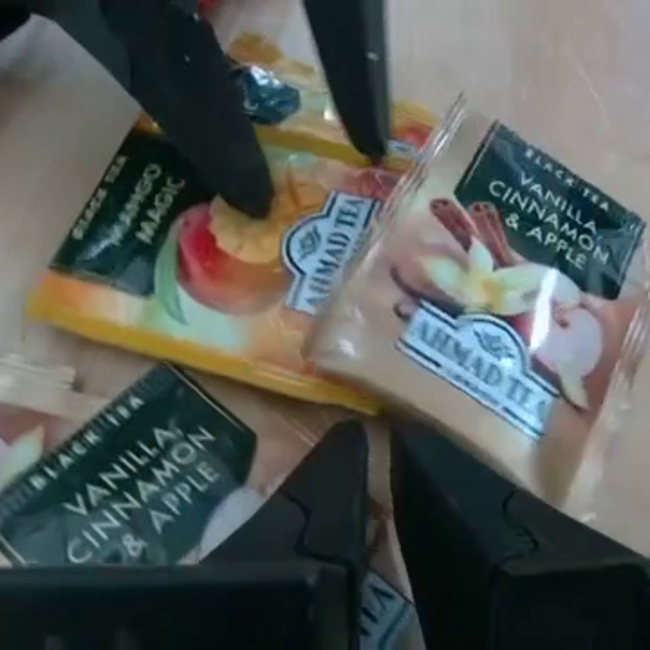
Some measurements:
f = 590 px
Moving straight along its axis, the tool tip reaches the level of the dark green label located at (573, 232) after 3 cm.
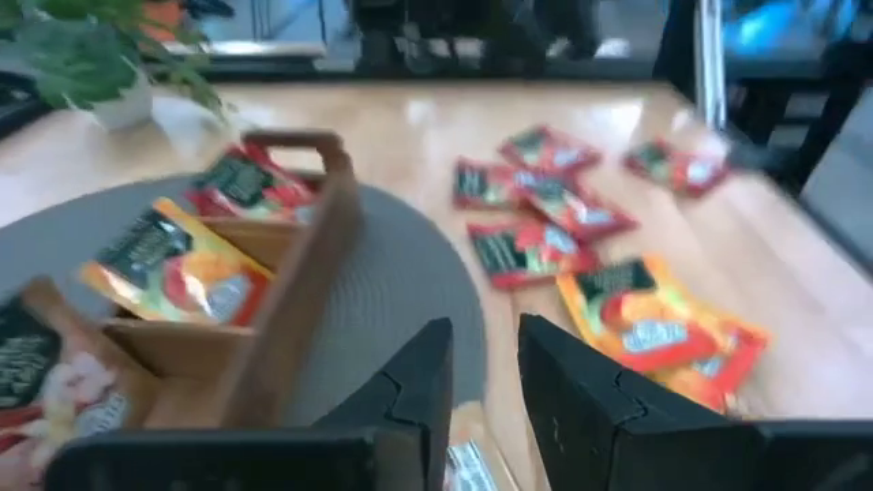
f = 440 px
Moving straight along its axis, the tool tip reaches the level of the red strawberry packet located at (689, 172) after 28 cm.
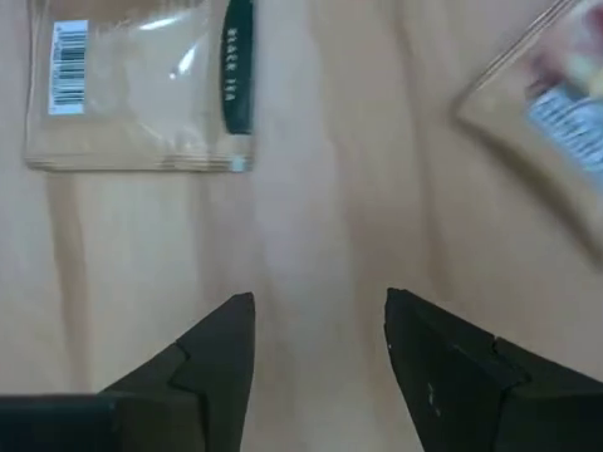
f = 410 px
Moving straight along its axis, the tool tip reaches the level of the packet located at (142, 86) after 4 cm.
